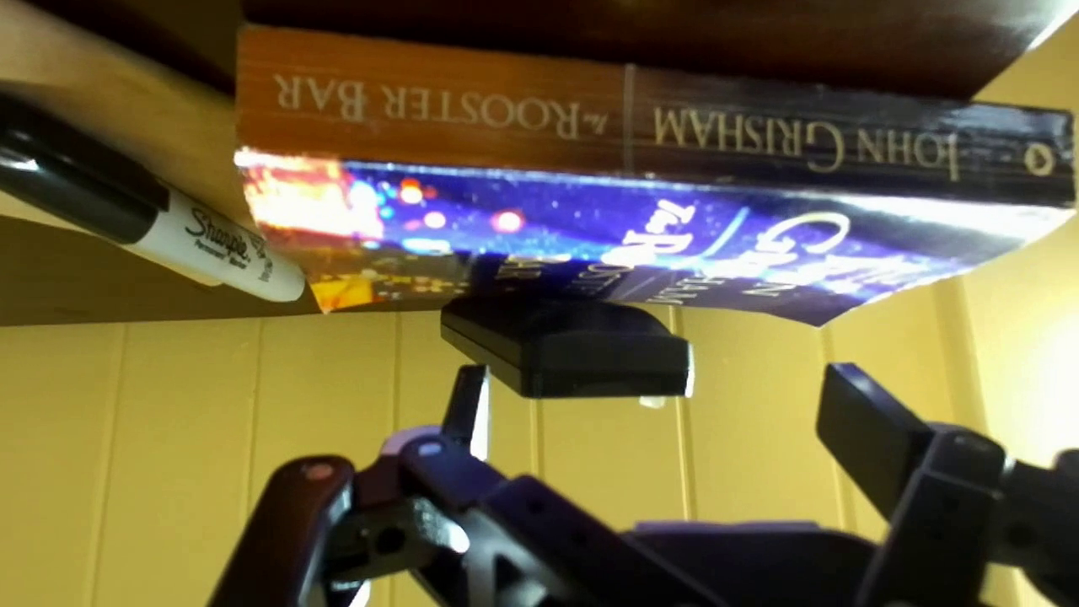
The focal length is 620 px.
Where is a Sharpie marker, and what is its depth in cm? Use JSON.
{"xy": [69, 175], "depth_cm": 14.6}
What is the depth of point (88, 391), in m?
0.364
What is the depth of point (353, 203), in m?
0.130
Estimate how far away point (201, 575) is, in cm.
34.5
